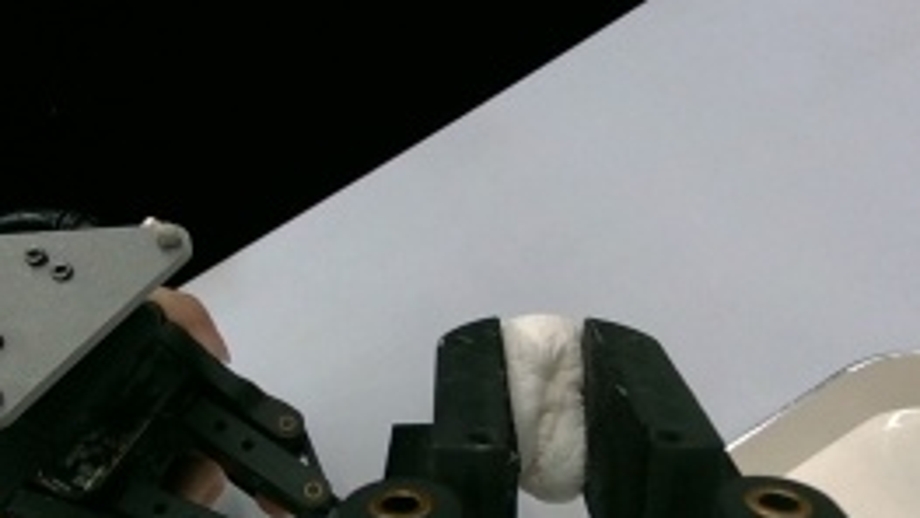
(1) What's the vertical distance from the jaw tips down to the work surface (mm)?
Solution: 134
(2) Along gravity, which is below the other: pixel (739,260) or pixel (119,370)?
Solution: pixel (739,260)
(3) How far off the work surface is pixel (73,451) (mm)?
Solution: 110
